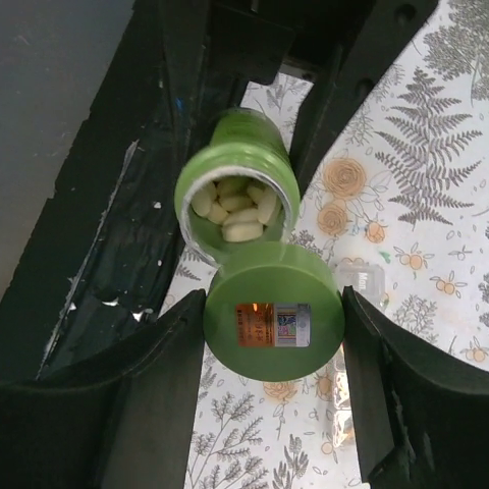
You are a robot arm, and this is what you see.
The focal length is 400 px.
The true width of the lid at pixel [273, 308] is 0.046 metres.
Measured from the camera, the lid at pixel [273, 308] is 0.132 metres away.
